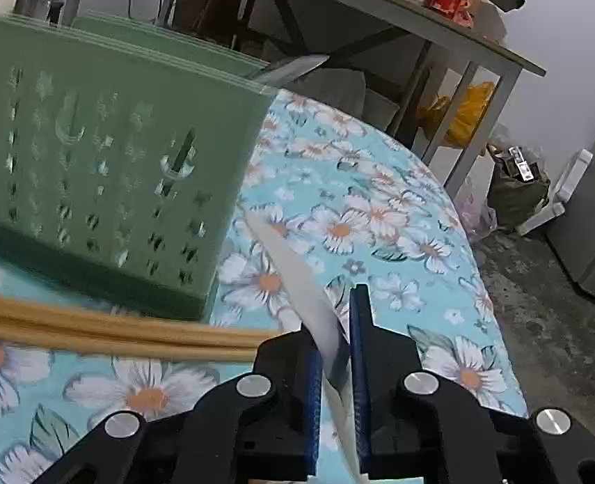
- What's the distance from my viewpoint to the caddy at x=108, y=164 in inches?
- 7.6 in.
